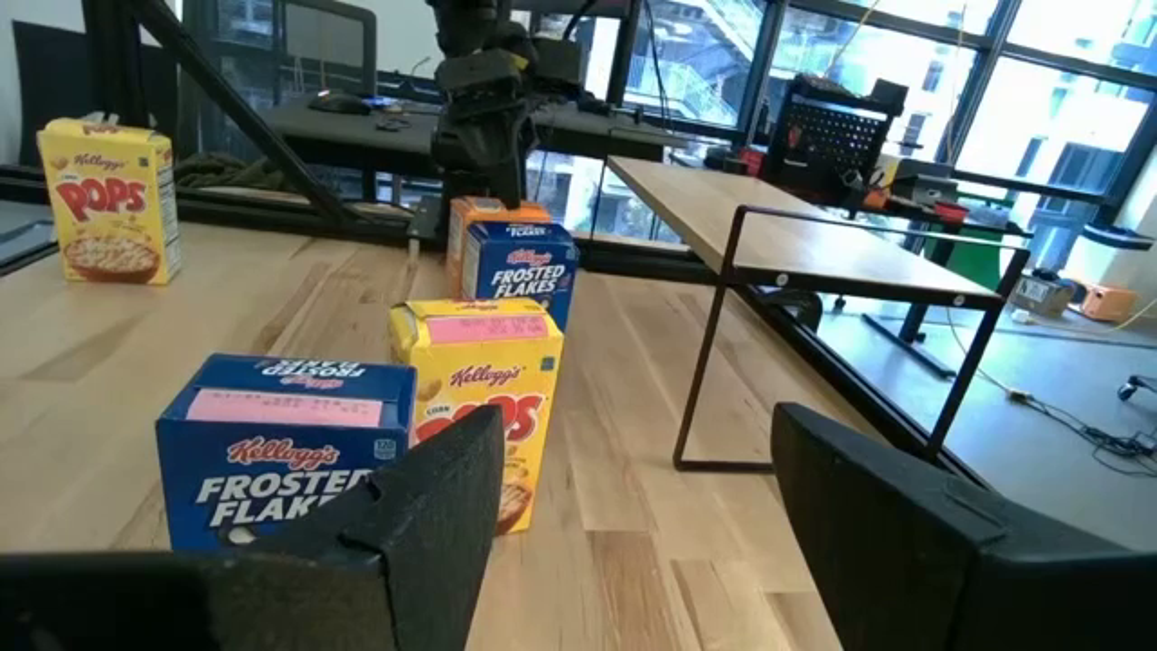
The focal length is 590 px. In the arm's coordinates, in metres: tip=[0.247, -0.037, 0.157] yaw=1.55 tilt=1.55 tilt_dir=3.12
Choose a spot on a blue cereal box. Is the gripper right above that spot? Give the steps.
Blue cereal box: pixel (279, 427)
Spot straight below the gripper: below the image
Gap right in the image ≈ -0.096 m
Gap up in the image ≈ 0.059 m
Image right, in the arm's axes = (cos(yaw), sin(yaw)) = (cos(1.55), sin(1.55)) = (0.021, 1.000)
Image up, in the arm's axes = (-sin(yaw), cos(yaw)) = (-1.000, 0.021)
Move = gap right · image right + gap up · image up = -0.096 · (0.021, 1.000) + 0.059 · (-1.000, 0.021) = (-0.061, -0.095) m
Target = tip + move = (0.247, -0.037) + (-0.061, -0.095) = (0.186, -0.132) m
Distance to move = √((-0.061)² + (-0.095)²) = 0.113 m
Lined up (within 0.02 m)? 0.113 ≥ 0.02, so no
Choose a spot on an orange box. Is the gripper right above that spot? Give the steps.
Orange box: pixel (472, 208)
Spot straight below the gripper: below the image
Gap right in the image ≈ -0.094 m
Gap up in the image ≈ 0.350 m
Image right, in the arm's axes = (cos(yaw), sin(yaw)) = (cos(1.55), sin(1.55)) = (0.021, 1.000)
Image up, in the arm's axes = (-sin(yaw), cos(yaw)) = (-1.000, 0.021)
Move = gap right · image right + gap up · image up = -0.094 · (0.021, 1.000) + 0.350 · (-1.000, 0.021) = (-0.352, -0.087) m
Target = tip + move = (0.247, -0.037) + (-0.352, -0.087) = (-0.105, -0.124) m
Distance to move = √((-0.352)² + (-0.087)²) = 0.363 m
Lined up (within 0.02 m)? 0.363 ≥ 0.02, so no
